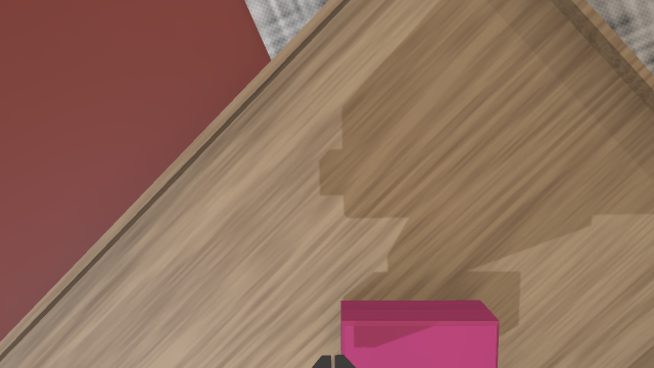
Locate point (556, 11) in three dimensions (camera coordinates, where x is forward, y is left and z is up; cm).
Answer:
(15.1, -8.4, 6.3)

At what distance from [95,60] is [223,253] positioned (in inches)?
3.54

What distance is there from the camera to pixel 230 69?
0.159m

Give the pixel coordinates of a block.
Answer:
(419, 334)

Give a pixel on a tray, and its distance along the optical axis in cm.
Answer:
(388,199), 15.9 cm

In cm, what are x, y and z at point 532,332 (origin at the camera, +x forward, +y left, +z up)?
(16.4, -8.2, -5.9)

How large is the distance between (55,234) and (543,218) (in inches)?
7.66

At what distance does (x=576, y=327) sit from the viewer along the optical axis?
163mm

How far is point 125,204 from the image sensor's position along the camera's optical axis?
16.6 cm

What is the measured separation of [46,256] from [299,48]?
133 millimetres

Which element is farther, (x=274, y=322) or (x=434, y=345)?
(x=274, y=322)

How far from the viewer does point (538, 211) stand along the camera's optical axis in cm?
15.9

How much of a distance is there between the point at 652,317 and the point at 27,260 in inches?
9.95

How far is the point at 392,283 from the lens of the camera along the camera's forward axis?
0.534 ft

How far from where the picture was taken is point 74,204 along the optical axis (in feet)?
0.545

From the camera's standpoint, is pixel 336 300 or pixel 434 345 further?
pixel 336 300

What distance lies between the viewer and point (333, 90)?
0.509 ft

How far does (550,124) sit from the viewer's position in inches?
6.11
